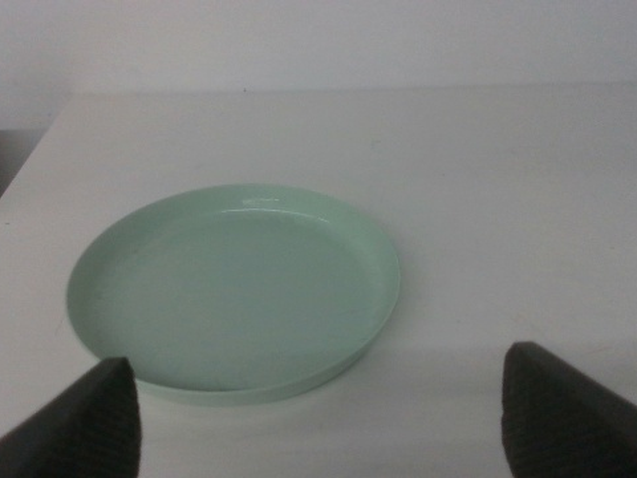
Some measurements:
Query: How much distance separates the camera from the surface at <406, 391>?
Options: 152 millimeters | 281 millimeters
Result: 281 millimeters
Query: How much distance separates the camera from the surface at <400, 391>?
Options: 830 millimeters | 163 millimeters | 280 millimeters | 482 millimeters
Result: 280 millimeters
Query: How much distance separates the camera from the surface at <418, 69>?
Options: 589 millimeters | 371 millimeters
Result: 589 millimeters
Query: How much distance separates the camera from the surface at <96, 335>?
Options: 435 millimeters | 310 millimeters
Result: 310 millimeters
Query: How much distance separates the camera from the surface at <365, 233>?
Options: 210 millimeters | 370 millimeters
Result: 370 millimeters
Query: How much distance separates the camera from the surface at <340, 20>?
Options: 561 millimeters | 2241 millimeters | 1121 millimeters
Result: 561 millimeters
